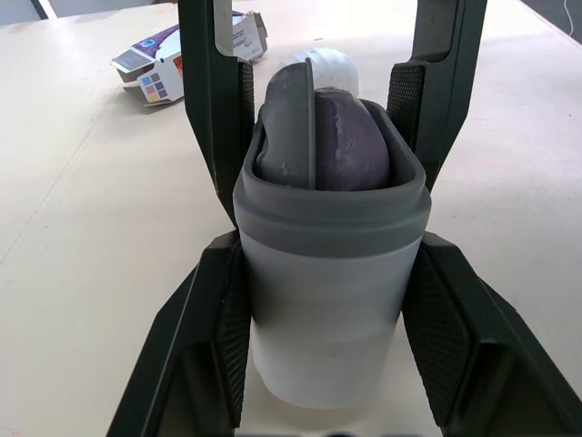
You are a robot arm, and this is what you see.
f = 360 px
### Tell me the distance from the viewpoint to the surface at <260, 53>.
12.9 in

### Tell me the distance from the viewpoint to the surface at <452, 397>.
2.6 in

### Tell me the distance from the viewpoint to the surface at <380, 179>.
3.0 in

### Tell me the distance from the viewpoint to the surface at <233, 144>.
3.4 in

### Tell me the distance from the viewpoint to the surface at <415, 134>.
3.3 in

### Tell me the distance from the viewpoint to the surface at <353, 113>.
2.9 in

